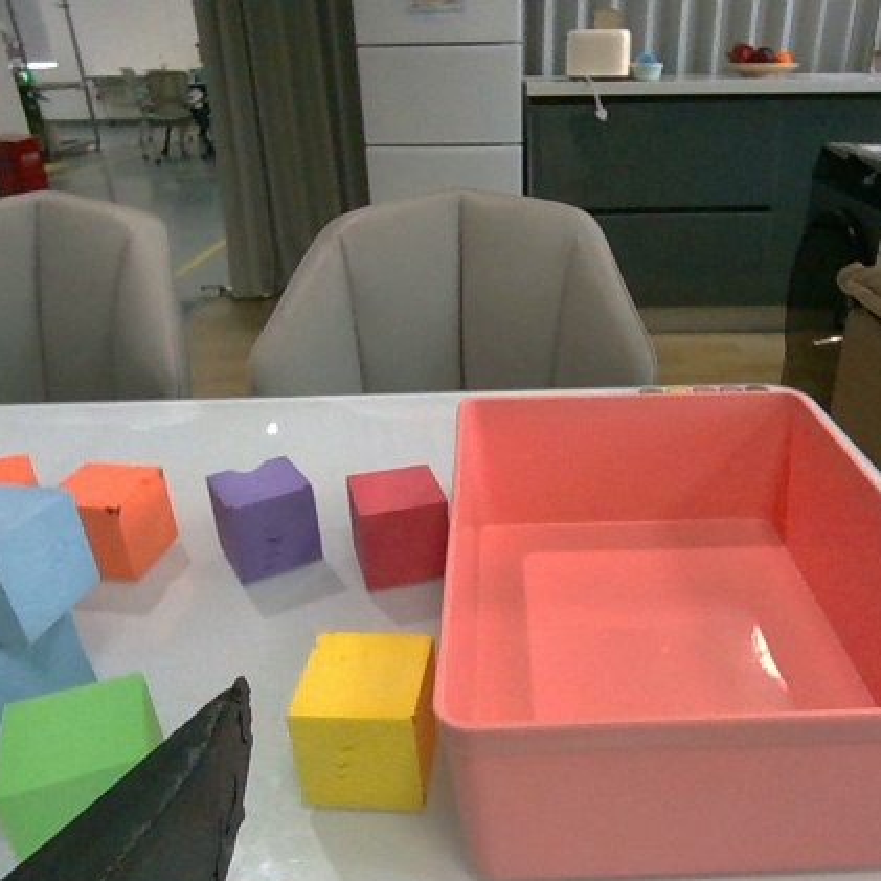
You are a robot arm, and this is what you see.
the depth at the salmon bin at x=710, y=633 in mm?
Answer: 523 mm.
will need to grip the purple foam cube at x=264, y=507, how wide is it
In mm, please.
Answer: 68 mm.
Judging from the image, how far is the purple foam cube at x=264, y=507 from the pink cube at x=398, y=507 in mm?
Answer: 93 mm.
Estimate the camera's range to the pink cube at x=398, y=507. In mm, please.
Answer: 549 mm.
